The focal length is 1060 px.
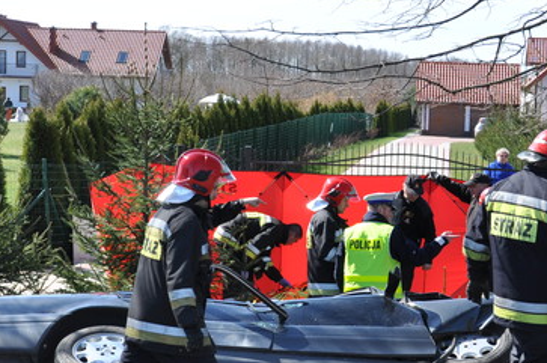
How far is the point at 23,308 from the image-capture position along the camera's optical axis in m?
6.53

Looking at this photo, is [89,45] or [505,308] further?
[89,45]

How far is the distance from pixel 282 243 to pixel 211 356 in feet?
6.66

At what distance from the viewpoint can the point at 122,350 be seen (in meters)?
6.12

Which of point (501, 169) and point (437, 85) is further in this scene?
point (501, 169)

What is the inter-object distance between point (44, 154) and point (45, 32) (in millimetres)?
57692

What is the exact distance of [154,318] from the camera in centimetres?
566

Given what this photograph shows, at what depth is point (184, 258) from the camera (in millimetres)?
5510

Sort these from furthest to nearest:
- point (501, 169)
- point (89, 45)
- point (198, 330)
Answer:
point (89, 45) > point (501, 169) > point (198, 330)

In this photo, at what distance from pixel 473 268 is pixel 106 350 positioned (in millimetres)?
3217

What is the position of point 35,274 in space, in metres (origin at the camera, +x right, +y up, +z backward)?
(-2.20, -0.87, -9.90)

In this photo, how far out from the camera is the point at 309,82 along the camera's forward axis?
21.5ft

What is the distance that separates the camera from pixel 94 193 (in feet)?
34.9

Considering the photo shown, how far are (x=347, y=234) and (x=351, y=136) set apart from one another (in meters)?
36.8

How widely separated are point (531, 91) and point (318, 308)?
2.36m

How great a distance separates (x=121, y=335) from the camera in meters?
6.32

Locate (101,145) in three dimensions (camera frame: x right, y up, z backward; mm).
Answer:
(-3937, 822, -24611)

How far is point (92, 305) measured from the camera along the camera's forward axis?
6520 millimetres

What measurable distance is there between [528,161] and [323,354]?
65.1 inches

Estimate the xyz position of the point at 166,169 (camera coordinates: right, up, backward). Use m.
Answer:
(-1.01, 0.11, -10.08)

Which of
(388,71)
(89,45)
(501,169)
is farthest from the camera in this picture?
(89,45)

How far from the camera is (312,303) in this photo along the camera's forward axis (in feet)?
21.8

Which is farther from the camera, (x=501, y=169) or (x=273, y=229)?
(x=501, y=169)
